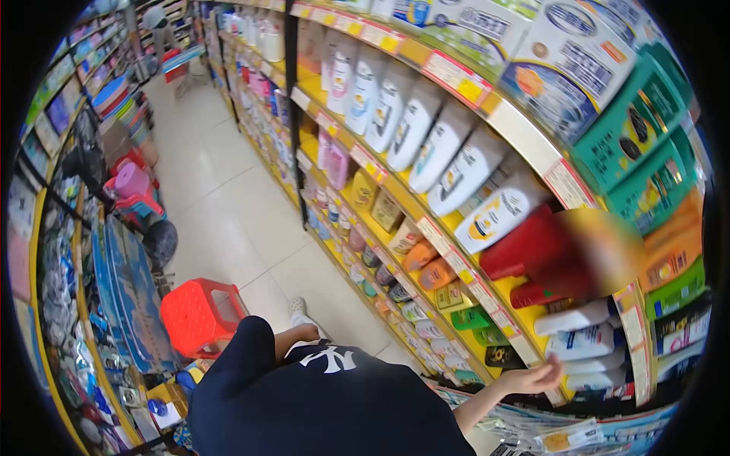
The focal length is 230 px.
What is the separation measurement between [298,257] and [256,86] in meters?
1.01

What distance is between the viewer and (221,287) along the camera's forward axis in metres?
1.06

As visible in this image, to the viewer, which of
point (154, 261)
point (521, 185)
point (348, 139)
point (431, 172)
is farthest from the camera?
point (154, 261)

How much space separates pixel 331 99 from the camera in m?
0.49

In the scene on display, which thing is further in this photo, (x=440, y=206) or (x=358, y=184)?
(x=358, y=184)

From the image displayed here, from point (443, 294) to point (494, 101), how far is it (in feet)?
1.69

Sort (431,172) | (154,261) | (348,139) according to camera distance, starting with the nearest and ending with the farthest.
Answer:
(431,172) < (348,139) < (154,261)

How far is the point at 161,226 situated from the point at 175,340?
1006mm

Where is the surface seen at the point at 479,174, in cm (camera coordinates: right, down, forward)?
(17.6, -8.9, 31.2)

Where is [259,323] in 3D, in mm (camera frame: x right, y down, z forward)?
(-162, 143, 325)

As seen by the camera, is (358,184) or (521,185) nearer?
(521,185)

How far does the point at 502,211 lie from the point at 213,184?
192.0cm

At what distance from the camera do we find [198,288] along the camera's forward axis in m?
0.81

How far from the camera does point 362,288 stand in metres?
1.23

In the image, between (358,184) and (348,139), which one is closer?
(348,139)

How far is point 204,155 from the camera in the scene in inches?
67.22

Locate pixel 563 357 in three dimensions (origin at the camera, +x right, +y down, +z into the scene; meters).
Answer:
(0.390, 0.241, 0.273)

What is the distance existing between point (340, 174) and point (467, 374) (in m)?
0.88

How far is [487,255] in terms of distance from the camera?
0.40 metres

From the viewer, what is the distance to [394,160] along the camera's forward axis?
0.45 m

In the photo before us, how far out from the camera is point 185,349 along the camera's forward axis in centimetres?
69.6

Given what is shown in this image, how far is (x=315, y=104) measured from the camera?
53.9 centimetres

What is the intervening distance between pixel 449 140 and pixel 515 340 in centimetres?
42.1
